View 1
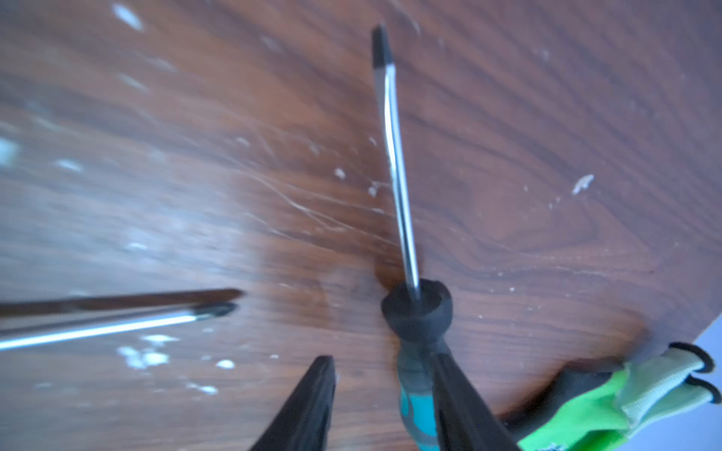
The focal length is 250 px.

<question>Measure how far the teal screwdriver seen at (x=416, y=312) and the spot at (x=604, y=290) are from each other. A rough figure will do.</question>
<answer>0.14 m</answer>
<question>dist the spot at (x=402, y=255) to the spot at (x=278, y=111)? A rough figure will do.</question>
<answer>0.06 m</answer>
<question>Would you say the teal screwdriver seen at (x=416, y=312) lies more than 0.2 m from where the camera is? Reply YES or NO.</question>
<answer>NO</answer>
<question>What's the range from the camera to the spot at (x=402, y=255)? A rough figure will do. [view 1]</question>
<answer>0.10 m</answer>
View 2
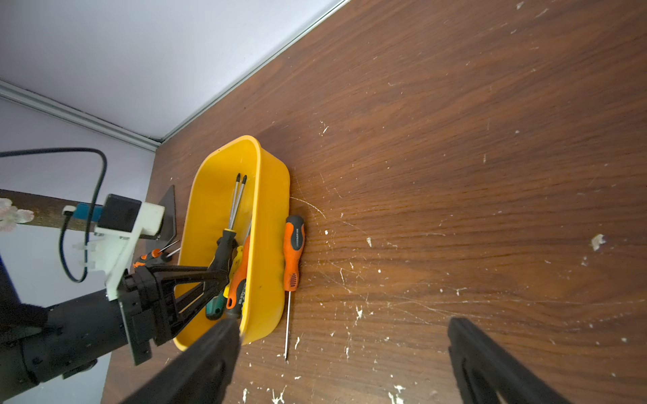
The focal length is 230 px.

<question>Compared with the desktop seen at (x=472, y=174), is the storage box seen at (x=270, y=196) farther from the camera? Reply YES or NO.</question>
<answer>YES</answer>
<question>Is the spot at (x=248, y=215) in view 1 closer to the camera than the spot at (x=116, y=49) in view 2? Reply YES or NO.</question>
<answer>YES</answer>
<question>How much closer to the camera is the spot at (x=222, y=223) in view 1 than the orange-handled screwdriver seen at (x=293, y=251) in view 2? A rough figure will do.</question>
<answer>0.19 m</answer>
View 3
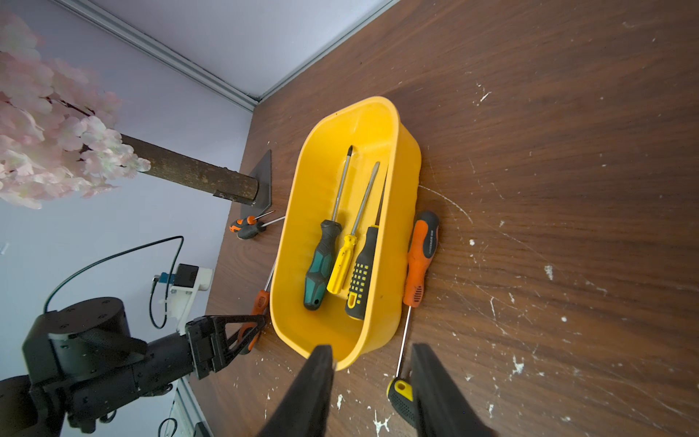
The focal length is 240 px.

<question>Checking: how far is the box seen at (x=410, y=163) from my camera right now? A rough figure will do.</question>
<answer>0.25 m</answer>
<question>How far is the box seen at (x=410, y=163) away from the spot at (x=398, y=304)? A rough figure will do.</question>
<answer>0.13 m</answer>
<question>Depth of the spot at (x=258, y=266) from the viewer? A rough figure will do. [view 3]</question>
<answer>0.50 m</answer>
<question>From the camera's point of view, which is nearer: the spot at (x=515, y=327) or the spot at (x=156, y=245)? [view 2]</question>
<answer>the spot at (x=515, y=327)</answer>
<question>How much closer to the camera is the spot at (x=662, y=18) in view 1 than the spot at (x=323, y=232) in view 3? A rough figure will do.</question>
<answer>0.23 m</answer>
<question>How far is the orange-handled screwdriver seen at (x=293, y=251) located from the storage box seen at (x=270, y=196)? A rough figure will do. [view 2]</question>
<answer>0.07 m</answer>
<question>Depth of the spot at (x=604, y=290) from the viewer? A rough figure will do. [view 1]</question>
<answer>0.16 m</answer>
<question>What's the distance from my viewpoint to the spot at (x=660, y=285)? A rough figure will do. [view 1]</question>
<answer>0.18 m</answer>
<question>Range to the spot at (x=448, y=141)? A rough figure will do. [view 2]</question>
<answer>0.22 m</answer>
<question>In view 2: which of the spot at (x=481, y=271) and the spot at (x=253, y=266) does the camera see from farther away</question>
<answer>the spot at (x=253, y=266)</answer>
